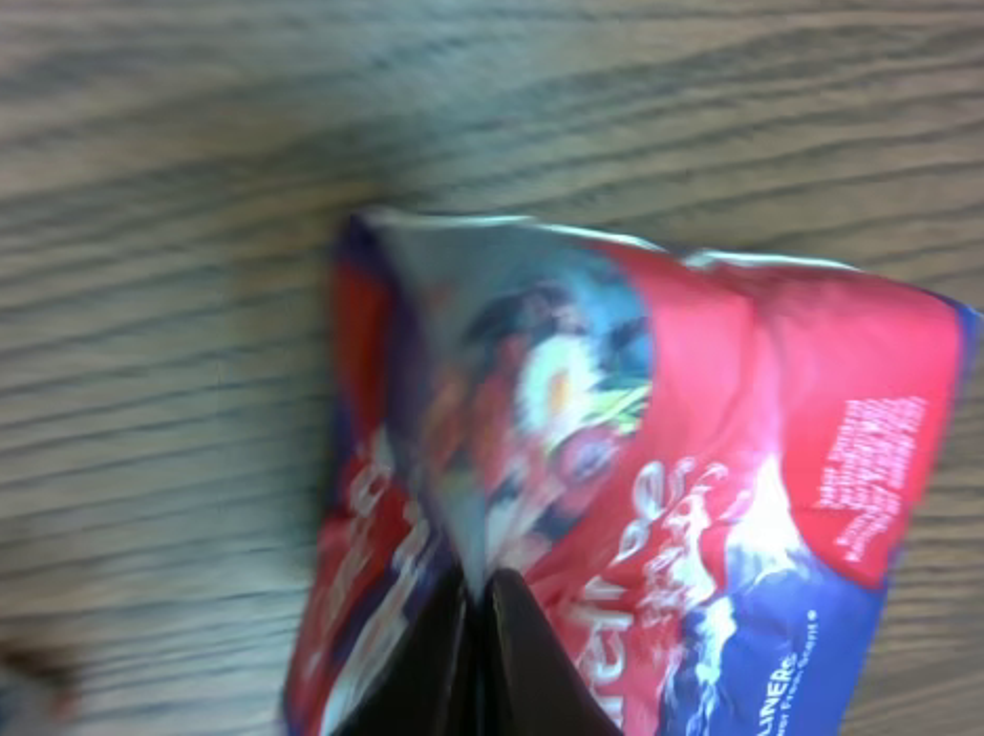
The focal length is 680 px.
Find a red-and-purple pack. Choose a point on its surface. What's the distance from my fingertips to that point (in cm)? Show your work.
Where the fingertips would meet: at (477, 605), depth: about 9.5 cm
Red-and-purple pack: at (640, 424), depth: about 11.7 cm
Forward = object depth - fingertip depth = 11.7 - 9.5 = 2.2 cm
Right of the fingertips: about 2.8 cm
Down from the fingertips: about -2.3 cm
Distance = sqrt(forward^2 + right^2 + down^2) = sqrt(2.2^2 + 2.8^2 + (-2.3)^2) = 4.2 cm
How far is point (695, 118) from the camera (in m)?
0.160
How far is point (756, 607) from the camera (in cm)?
12.7
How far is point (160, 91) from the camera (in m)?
0.140
